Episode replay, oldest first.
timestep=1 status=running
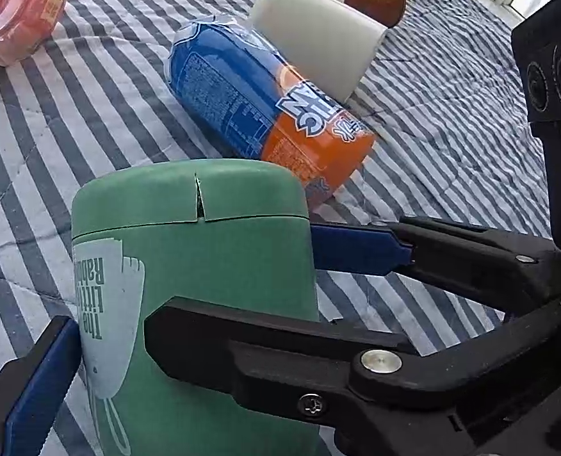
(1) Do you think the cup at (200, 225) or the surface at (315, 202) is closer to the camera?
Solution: cup at (200, 225)
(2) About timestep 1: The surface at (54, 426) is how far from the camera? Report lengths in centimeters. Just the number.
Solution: 12.5
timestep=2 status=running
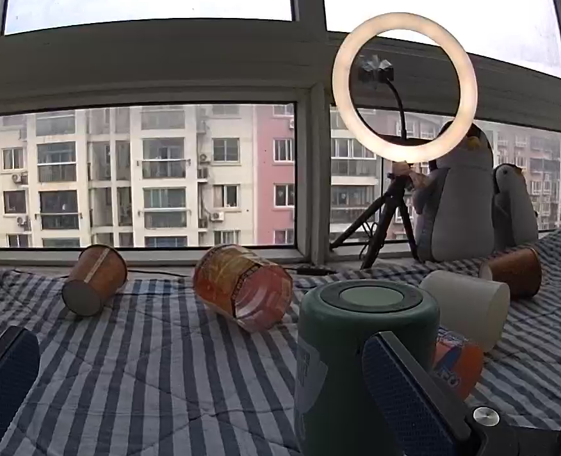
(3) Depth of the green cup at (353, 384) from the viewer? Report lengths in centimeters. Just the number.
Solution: 17.8
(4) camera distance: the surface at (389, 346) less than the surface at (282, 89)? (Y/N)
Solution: Y
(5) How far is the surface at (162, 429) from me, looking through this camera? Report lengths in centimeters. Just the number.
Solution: 25.1
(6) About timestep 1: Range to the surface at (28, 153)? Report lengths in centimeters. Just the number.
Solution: 18.4
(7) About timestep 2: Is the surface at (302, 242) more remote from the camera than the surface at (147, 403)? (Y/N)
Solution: Y
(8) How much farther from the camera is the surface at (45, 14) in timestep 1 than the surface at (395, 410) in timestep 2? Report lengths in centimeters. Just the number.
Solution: 12.0
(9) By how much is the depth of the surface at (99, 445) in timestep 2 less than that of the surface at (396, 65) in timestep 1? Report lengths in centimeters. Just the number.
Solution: 18.5
